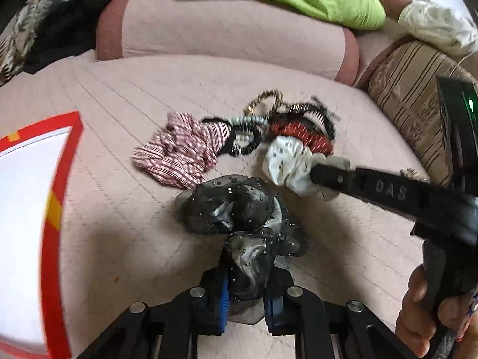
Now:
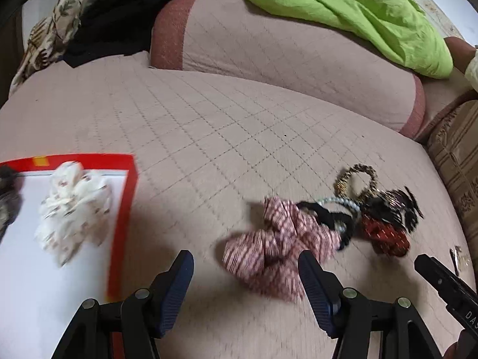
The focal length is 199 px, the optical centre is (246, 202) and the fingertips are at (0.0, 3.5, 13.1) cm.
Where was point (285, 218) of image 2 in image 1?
[180, 121]
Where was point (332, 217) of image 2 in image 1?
[236, 128]
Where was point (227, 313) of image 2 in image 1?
[139, 202]
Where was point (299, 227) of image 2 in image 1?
[194, 128]
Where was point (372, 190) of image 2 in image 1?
[278, 106]
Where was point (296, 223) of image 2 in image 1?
[192, 125]
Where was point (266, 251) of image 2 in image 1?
[163, 143]
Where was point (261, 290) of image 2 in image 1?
[164, 177]
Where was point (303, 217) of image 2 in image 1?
[197, 120]
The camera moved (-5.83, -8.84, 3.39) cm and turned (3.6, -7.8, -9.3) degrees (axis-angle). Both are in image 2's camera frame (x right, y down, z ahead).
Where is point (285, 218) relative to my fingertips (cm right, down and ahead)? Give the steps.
In image 1: (180, 121)
Lens distortion: too large to triangulate
Depth by eye ≈ 15.4 cm
Right of the camera = (x - centre x) · depth / focal length = (285 - 246) · 15.4 / 199 = 3.0 cm
Down from the camera = (y - centre y) · depth / focal length = (218 - 202) · 15.4 / 199 = 1.2 cm
From the fingertips = (right, down, depth) - fingertips = (3.0, 1.2, 15.4) - (0.0, 3.5, 13.1) = (3.0, -2.3, 2.3) cm
Would the fingertips close on that exact spot? no
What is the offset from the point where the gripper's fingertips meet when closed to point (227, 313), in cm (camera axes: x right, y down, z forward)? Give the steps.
In image 1: (139, 202)
Lens distortion: too large to triangulate
Depth by eye ≈ 13.7 cm
Right of the camera ≈ -1.5 cm
Down from the camera ≈ 8.6 cm
From the fingertips = (right, down, depth) - fingertips = (-1.5, 8.6, 13.7) - (0.0, 3.5, 13.1) = (-1.5, 5.1, 0.6) cm
Would the fingertips close on that exact spot? no
